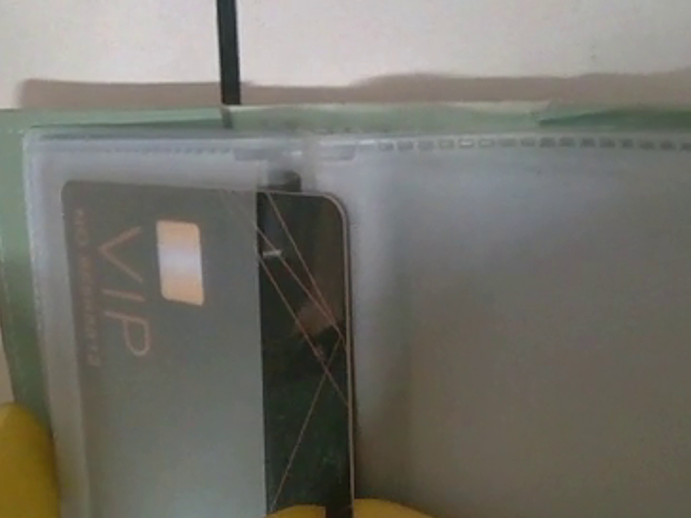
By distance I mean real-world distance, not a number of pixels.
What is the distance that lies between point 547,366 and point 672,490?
0.055 feet

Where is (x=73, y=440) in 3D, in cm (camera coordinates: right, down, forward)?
(-4.8, 3.2, 13.1)

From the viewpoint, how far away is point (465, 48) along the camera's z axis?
0.084 m

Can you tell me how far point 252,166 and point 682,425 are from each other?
0.060 metres

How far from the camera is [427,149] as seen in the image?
0.281 feet

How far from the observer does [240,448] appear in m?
0.107

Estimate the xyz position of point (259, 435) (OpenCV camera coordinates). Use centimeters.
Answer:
(-1.2, 2.5, 10.5)

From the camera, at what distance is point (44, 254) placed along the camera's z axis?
0.131 meters

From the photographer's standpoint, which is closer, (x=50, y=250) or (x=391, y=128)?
(x=391, y=128)

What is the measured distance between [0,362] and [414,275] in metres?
0.108

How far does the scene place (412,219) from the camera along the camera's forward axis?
0.087m

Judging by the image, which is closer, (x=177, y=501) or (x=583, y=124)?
(x=583, y=124)

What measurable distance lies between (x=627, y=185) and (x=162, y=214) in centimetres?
6.6

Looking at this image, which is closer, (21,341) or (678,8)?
(678,8)

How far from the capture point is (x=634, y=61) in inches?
2.89

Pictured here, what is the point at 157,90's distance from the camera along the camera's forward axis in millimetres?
115

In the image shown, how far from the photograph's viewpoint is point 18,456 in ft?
0.406

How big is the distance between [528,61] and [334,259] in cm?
3.3

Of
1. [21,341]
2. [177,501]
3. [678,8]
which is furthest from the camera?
[21,341]

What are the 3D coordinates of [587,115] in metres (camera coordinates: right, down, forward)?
(0.024, -0.014, 0.076)

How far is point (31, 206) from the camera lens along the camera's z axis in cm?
13.2

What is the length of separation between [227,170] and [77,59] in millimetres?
43

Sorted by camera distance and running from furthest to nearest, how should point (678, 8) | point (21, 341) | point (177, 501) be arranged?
point (21, 341), point (177, 501), point (678, 8)
